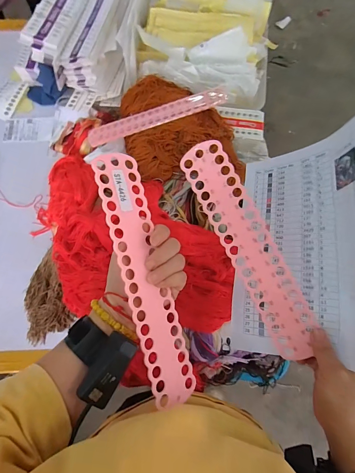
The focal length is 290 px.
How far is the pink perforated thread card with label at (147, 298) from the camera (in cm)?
33.5
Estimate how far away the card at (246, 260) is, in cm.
37.1
